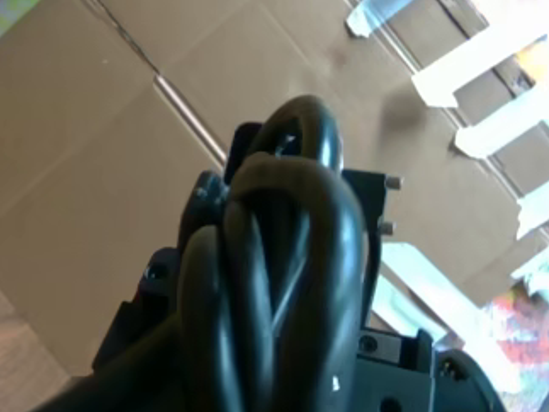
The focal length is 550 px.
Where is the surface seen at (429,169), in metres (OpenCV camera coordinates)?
(0.229, -0.055, 0.886)

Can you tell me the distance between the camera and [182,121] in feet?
2.796

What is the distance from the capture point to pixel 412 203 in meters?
0.890

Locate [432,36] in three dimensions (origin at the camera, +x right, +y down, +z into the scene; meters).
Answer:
(0.229, -0.250, 0.866)

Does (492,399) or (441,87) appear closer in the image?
(492,399)

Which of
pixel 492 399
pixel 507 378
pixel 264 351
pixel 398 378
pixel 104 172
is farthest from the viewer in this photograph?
pixel 507 378

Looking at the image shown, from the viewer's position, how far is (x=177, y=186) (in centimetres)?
86.3

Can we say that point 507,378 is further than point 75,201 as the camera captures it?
Yes

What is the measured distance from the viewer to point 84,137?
0.845 metres

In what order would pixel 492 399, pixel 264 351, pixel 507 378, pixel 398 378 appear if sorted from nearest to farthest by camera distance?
pixel 264 351 < pixel 398 378 < pixel 492 399 < pixel 507 378

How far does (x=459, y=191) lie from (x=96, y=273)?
58.2cm

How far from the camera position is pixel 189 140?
2.809 feet

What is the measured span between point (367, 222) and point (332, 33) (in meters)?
0.701

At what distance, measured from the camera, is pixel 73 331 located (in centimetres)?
88.3

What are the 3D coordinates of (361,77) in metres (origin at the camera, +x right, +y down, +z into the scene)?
(0.127, -0.193, 0.865)

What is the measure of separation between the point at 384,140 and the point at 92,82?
0.460 meters

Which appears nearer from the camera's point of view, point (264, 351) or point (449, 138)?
point (264, 351)

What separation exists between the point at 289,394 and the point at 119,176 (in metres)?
0.816

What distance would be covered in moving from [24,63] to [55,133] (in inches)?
4.75

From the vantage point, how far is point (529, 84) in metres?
0.881

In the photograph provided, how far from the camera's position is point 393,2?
0.857m

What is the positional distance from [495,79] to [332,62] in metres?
0.239

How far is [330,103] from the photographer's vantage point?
0.866 m
